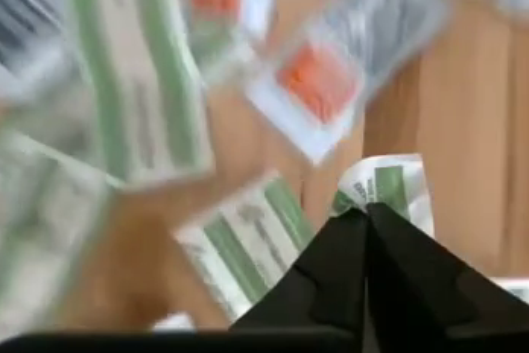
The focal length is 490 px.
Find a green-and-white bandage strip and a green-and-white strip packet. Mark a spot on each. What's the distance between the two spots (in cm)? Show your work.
Green-and-white bandage strip: pixel (243, 242), depth ≈ 14.8 cm
Green-and-white strip packet: pixel (125, 15), depth ≈ 15.3 cm
Difference across the image ≈ 7.9 cm
Depth difference = 15.3 − 14.8 = 0.5 cm
Distance = √(difference across the image² + depth difference²) = √(7.9² + 0.5²) = 7.9 cm
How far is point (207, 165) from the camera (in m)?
0.150
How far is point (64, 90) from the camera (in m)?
0.150
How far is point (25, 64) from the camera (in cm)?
15.1
